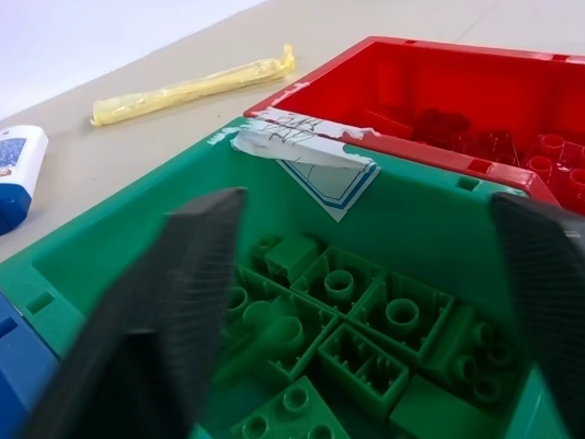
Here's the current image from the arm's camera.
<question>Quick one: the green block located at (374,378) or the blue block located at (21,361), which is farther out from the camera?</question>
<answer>the green block</answer>
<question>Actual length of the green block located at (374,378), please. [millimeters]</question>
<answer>35 mm</answer>
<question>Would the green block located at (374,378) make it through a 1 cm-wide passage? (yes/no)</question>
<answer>no</answer>
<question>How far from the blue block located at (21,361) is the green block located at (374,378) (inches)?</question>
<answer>4.7 in</answer>
